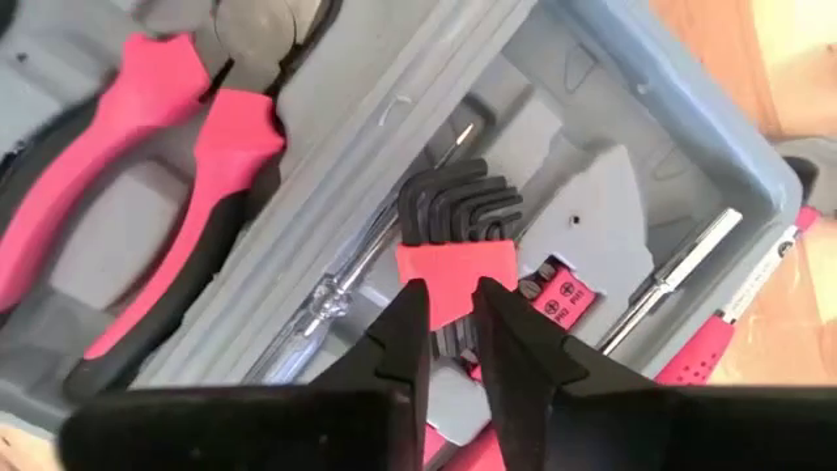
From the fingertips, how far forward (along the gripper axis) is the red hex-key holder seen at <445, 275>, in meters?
Approx. 0.017 meters.
